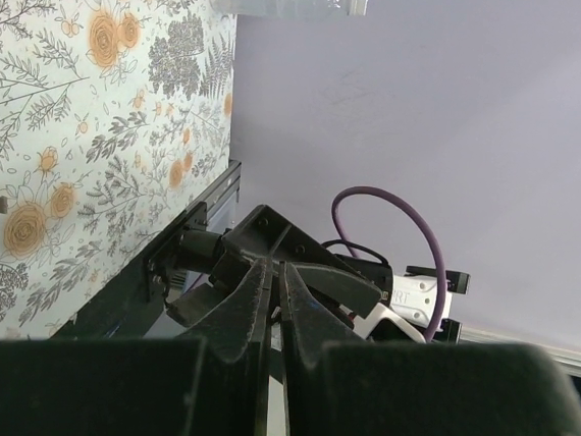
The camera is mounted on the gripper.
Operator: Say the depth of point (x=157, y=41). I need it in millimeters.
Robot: 423 millimeters
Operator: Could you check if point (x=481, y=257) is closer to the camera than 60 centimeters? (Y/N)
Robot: N
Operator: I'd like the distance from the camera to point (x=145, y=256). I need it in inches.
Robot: 19.3 inches
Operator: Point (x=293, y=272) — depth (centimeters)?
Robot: 12.7 centimeters
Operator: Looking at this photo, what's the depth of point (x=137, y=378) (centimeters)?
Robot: 3.1 centimeters
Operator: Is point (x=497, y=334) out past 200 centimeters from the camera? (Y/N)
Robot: N
